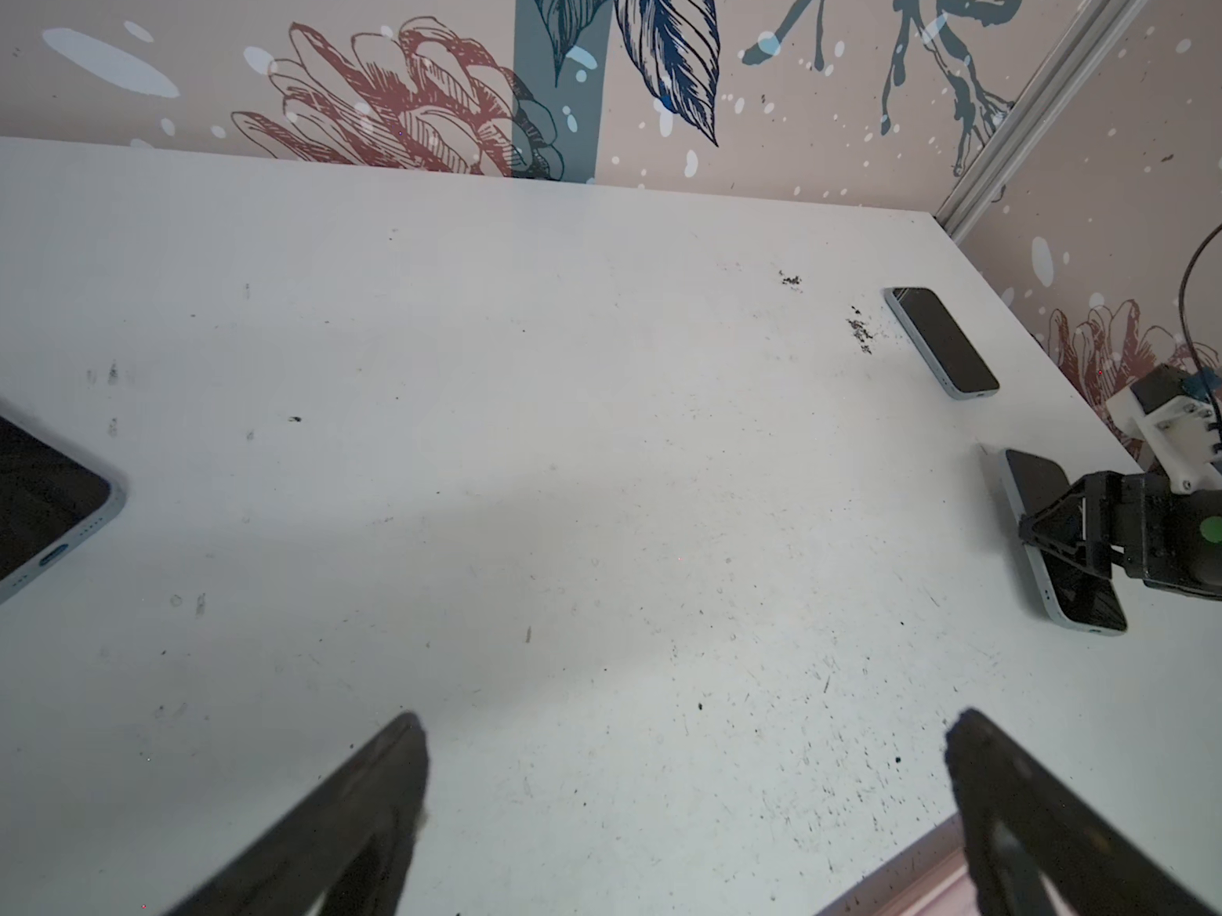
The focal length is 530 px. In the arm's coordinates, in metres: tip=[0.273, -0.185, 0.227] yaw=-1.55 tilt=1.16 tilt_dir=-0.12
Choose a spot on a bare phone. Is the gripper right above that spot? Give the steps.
Bare phone: at (1082, 604)
Where the gripper would land: (542, 835)
Gap right in the image ≈ 0.385 m
Gap up in the image ≈ 0.136 m
Image right, in the arm's axes = (cos(yaw), sin(yaw)) = (cos(-1.55), sin(-1.55)) = (0.021, -1.000)
Image up, in the arm's axes = (-sin(yaw), cos(yaw)) = (1.000, 0.021)
Move = gap right × image right + gap up × image up = 0.385 × (0.021, -1.000) + 0.136 × (1.000, 0.021) = (0.144, -0.382) m
Target = tip + move = (0.273, -0.185) + (0.144, -0.382) = (0.417, -0.567) m
Distance to move = √(0.144² + (-0.382)²) = 0.408 m
Lined up (within 0.02 m)? 0.408 ≥ 0.02, so no
